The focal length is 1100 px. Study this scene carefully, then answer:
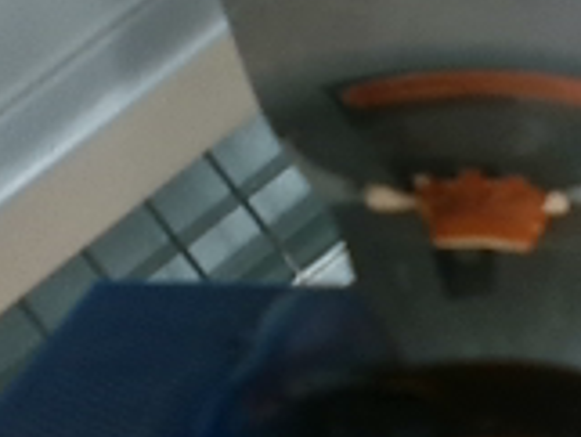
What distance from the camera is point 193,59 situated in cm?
15.2

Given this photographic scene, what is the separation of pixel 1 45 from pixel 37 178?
18 millimetres

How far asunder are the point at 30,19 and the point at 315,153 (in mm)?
69

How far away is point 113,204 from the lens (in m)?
0.165

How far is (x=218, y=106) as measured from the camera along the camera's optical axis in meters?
0.162

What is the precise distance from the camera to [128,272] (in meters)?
0.258

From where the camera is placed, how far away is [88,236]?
16.8cm

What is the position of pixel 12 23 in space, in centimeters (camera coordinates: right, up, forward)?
(-3.7, 2.6, 15.0)

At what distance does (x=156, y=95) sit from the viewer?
15.3 cm

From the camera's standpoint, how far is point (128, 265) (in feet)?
0.848

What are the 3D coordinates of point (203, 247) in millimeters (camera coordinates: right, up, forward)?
(-20, -7, 257)

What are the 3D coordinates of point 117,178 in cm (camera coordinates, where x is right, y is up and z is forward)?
(-2.5, 0.6, 16.1)

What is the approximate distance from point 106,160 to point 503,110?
0.258ft

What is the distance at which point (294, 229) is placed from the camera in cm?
25.6

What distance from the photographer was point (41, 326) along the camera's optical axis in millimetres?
259
